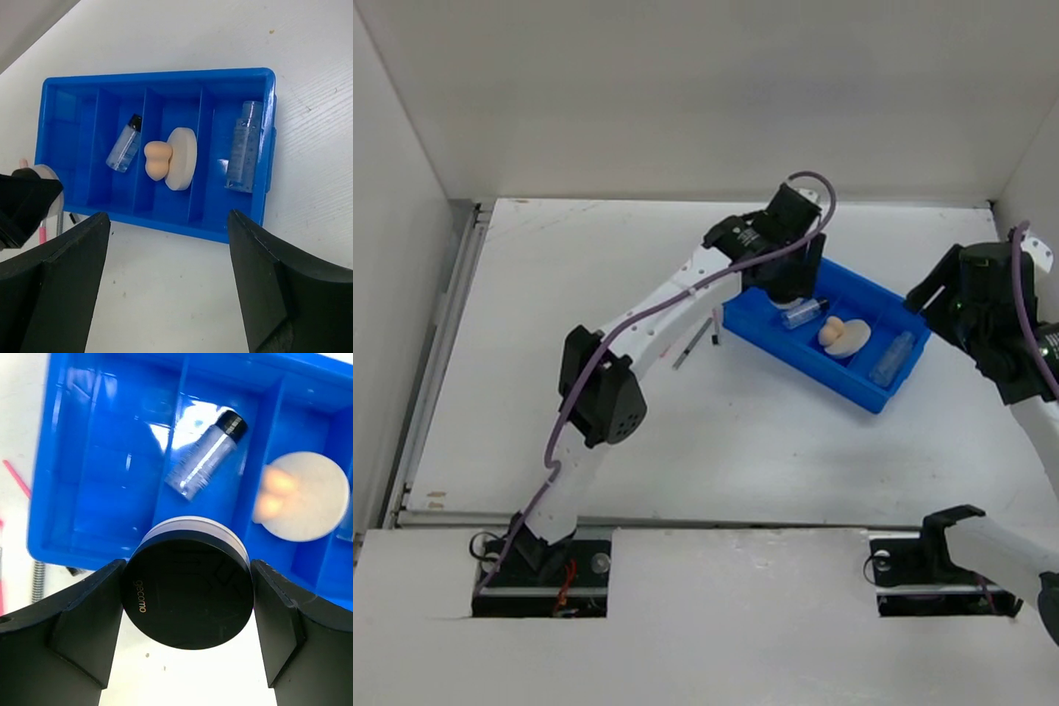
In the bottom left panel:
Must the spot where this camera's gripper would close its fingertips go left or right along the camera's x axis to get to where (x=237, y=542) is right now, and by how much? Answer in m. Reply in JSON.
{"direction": "right", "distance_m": 0.023}

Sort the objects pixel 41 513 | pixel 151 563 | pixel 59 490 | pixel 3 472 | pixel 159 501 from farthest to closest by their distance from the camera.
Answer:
pixel 3 472, pixel 159 501, pixel 59 490, pixel 41 513, pixel 151 563

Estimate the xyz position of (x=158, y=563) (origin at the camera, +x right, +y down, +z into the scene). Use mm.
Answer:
(-7, 14, 123)

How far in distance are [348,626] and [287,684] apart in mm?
37

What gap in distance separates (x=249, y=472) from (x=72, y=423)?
0.538 feet

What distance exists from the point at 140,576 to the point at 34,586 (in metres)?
0.230

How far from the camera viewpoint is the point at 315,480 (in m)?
0.258

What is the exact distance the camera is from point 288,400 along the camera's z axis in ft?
0.924

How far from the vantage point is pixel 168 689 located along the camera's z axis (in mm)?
345

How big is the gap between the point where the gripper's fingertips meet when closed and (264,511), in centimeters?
14.2

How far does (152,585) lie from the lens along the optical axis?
4.99 inches

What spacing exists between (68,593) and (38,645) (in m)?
0.032

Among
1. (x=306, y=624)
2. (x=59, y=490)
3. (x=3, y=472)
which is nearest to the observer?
(x=306, y=624)

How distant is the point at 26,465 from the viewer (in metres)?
0.294

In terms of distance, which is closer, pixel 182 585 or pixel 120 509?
pixel 182 585

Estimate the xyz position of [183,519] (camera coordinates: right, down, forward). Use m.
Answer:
(0.004, -0.005, 0.143)

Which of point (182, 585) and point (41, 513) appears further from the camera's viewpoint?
point (41, 513)

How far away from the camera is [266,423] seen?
0.257m

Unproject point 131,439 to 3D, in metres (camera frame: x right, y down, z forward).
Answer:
(-0.044, -0.090, 0.292)

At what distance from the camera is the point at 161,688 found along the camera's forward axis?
34.4 cm

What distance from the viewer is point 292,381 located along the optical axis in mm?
244

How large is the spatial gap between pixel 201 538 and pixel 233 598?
0.030 meters

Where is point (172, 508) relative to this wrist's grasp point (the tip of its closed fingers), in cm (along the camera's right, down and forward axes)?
(-1.0, -4.0, 15.4)

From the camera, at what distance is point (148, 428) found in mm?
291

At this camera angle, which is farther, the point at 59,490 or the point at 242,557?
the point at 59,490

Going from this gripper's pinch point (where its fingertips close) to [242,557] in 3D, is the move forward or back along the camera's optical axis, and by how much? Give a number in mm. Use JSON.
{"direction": "back", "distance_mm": 22}

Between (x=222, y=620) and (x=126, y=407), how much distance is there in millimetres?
235
